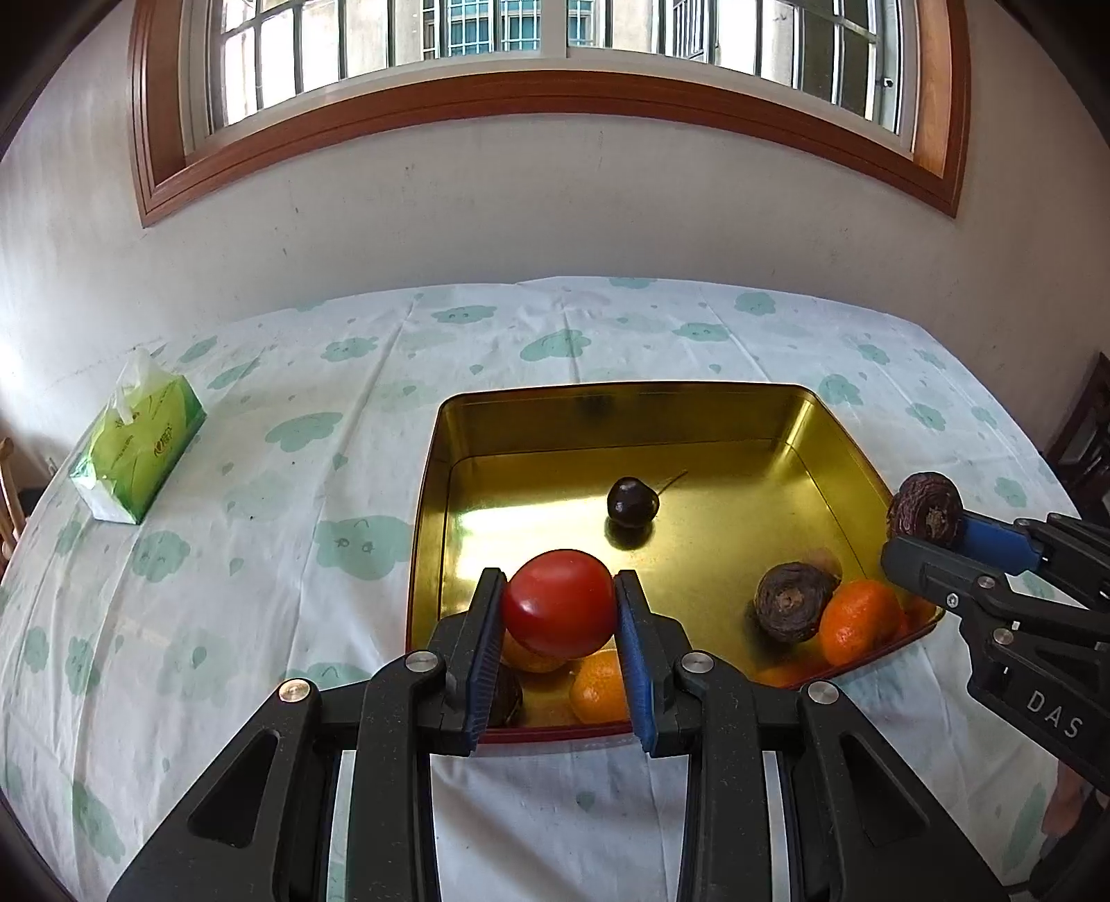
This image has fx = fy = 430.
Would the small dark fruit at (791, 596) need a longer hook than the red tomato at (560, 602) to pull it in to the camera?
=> Yes.
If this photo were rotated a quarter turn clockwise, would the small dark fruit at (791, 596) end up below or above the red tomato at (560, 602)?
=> Below.
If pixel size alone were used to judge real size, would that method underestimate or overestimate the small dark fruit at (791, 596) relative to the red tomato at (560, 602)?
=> Underestimate.
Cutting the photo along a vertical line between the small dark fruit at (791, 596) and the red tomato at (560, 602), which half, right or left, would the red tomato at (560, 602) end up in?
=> Left.
